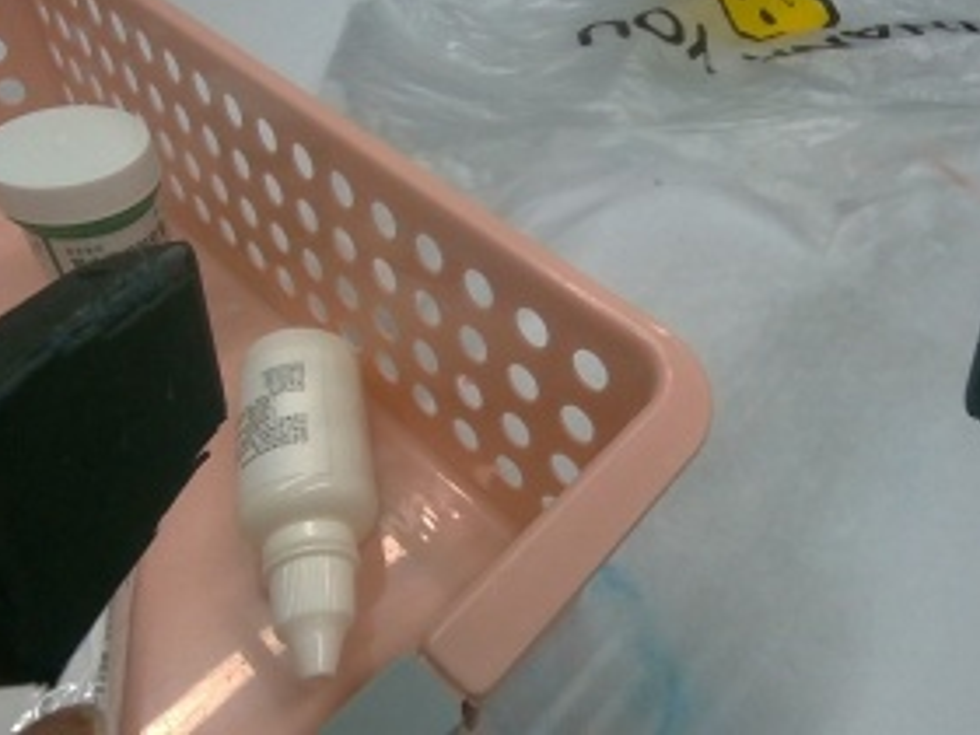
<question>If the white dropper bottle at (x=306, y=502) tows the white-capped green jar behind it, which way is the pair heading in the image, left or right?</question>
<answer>right</answer>
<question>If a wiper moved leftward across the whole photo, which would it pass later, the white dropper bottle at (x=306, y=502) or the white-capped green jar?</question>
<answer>the white-capped green jar</answer>
